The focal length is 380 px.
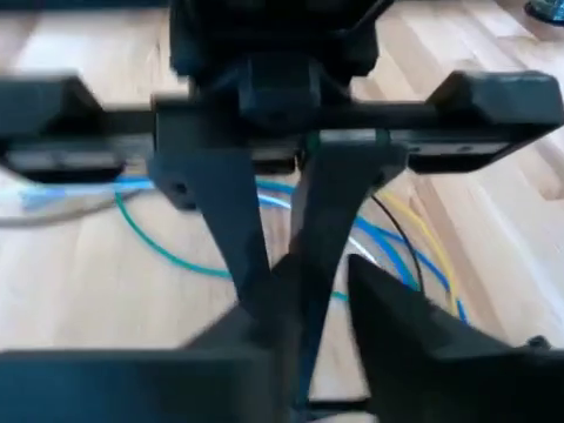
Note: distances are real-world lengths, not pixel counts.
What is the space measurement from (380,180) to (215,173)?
2.00 inches

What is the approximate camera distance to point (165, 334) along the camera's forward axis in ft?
0.636

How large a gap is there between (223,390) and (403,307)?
4.8 cm

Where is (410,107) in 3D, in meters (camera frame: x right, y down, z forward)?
(0.042, -0.034, 0.122)

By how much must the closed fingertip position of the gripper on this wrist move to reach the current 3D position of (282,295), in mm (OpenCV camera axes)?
(-12, -1, -31)

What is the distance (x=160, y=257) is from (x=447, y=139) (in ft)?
0.548

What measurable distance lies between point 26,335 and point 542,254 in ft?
0.961

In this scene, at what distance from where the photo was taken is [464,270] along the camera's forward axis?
221 millimetres

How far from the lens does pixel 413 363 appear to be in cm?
6.2

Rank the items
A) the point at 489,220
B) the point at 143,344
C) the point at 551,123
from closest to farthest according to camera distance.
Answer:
1. the point at 551,123
2. the point at 143,344
3. the point at 489,220

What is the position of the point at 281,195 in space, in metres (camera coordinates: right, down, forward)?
(0.000, -0.011, 0.256)

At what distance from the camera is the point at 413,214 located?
246 millimetres

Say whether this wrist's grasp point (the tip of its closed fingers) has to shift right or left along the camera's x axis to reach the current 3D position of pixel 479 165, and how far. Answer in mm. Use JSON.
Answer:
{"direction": "right", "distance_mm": 67}

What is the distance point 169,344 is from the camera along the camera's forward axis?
0.627 feet

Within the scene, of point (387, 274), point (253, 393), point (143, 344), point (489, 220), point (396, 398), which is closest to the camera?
point (253, 393)

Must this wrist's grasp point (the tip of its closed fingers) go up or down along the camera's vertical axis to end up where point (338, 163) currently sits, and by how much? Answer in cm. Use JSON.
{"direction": "up", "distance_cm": 3.1}

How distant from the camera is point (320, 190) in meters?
0.110

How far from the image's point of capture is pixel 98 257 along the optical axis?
222mm

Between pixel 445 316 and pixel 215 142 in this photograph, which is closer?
pixel 445 316

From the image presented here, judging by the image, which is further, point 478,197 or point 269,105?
point 478,197

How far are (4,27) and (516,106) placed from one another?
475 mm

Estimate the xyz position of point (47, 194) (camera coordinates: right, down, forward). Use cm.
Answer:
(-15.4, -1.1, 25.1)

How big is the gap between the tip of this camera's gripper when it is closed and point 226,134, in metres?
0.049

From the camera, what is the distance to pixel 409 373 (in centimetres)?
6.3

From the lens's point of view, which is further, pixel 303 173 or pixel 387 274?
pixel 303 173

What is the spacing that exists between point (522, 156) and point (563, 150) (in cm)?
3.7

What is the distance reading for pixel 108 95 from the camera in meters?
0.320
